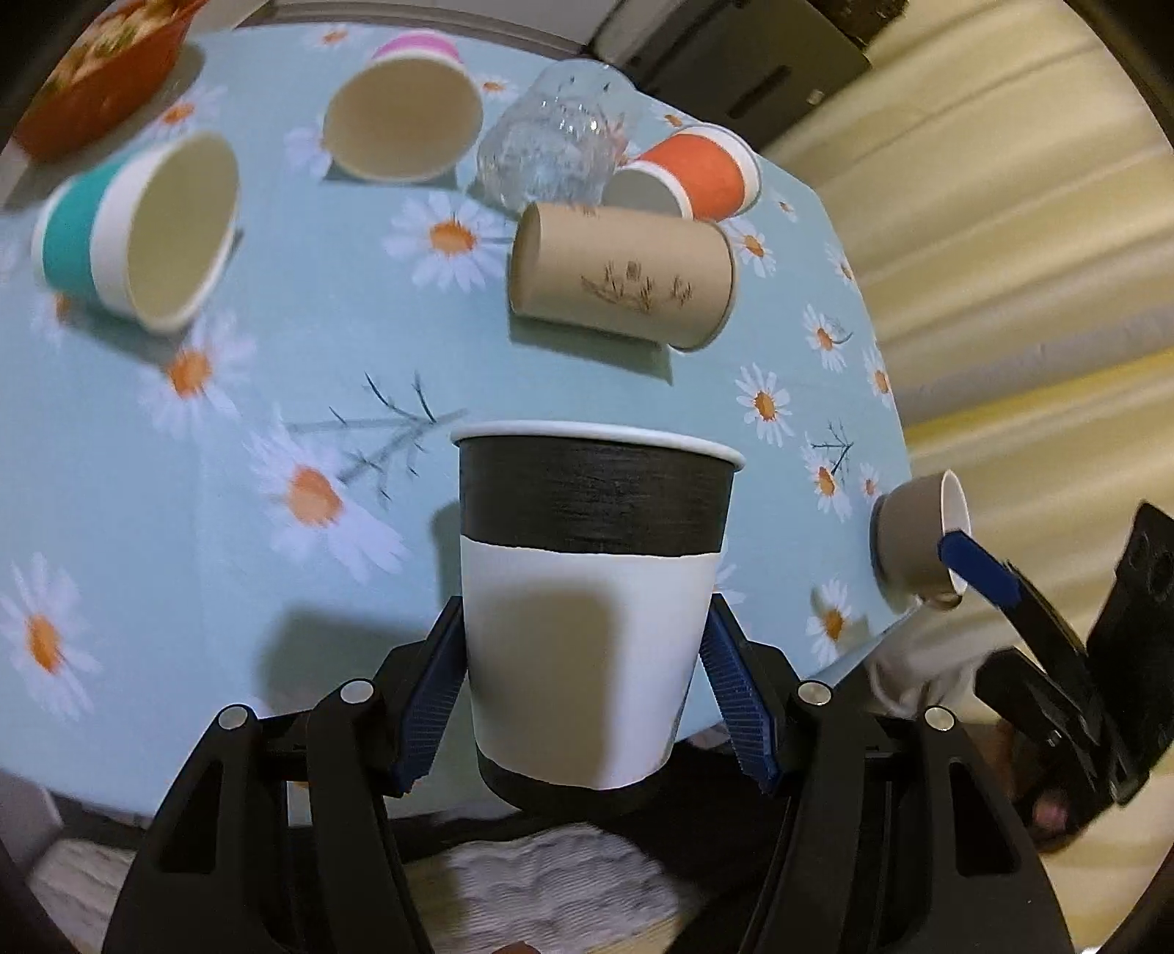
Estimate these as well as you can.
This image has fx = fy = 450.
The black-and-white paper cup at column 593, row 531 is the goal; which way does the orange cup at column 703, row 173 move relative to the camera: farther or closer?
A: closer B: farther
A: closer
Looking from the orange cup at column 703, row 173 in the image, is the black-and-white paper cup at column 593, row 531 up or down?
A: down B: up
A: down
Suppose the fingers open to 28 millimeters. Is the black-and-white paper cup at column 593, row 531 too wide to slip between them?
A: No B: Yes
B: Yes
